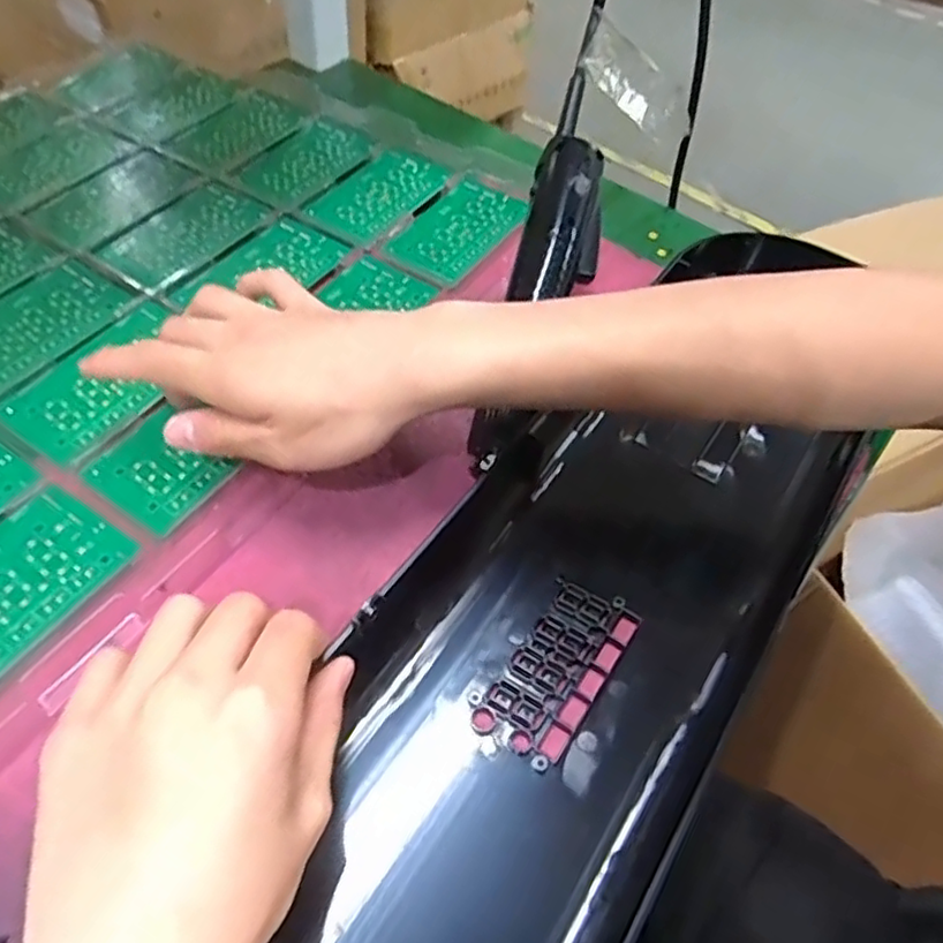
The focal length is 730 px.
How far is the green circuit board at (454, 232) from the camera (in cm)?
50.3
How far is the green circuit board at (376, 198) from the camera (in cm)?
52.5
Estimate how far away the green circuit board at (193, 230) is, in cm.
48.8
